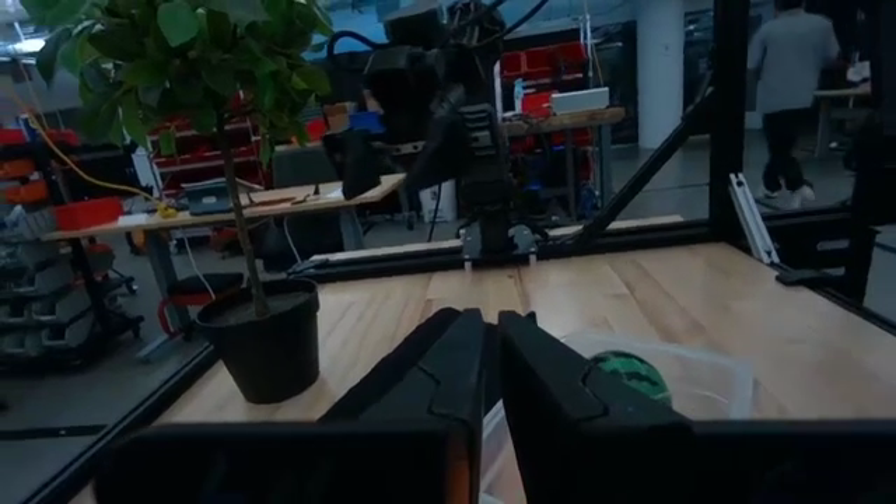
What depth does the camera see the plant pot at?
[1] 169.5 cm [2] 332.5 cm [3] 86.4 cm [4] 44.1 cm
4
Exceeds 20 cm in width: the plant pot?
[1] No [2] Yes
1
